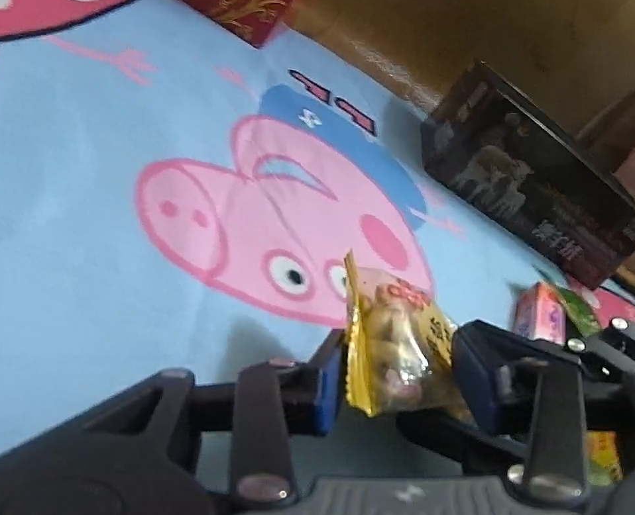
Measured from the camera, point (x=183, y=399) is 9 centimeters away.
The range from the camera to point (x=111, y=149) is 19 centimeters.
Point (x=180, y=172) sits 21 centimeters from the camera.
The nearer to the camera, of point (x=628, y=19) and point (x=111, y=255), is point (x=111, y=255).
